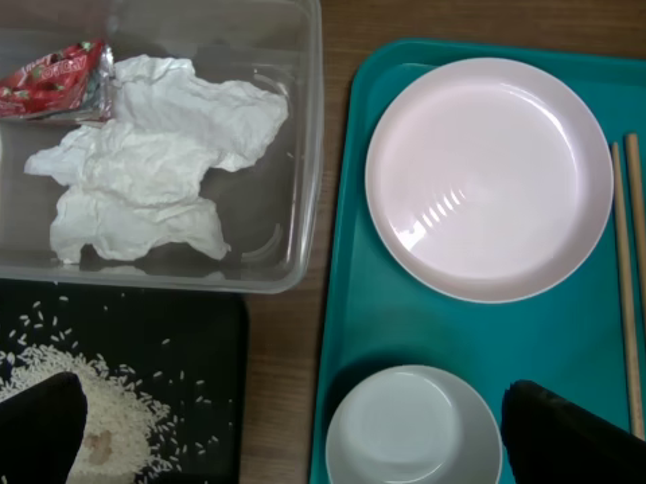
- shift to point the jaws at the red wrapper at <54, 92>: left: 7.0 inches, up: 1.3 inches
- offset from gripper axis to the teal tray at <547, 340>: right: 7.9 inches, down: 5.9 inches
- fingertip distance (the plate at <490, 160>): 12.3 inches
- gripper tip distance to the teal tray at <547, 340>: 12.8 inches
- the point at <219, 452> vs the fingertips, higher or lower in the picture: lower
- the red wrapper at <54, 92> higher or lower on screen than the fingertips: higher
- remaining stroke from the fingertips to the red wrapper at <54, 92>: 10.3 inches
